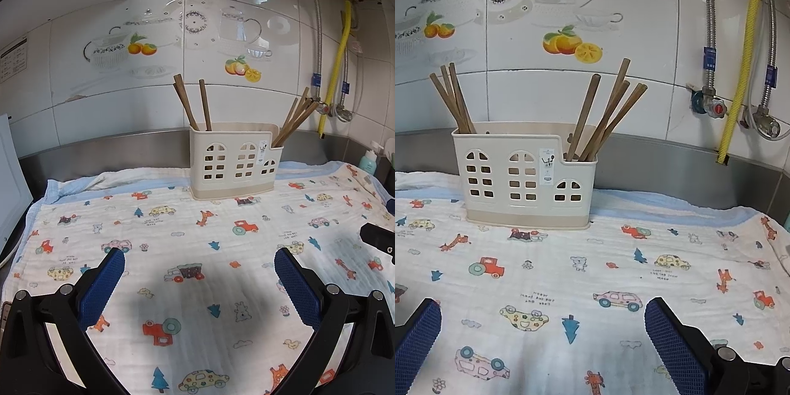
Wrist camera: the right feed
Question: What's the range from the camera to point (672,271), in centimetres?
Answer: Looks like 33.1 cm.

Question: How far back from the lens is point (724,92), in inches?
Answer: 17.0 in.

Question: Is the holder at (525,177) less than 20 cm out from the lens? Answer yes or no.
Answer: No.

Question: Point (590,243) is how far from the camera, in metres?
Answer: I'd say 0.360 m.

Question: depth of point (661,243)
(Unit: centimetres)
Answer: 38.0 cm from the camera.

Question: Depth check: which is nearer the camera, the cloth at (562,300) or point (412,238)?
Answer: The cloth at (562,300).

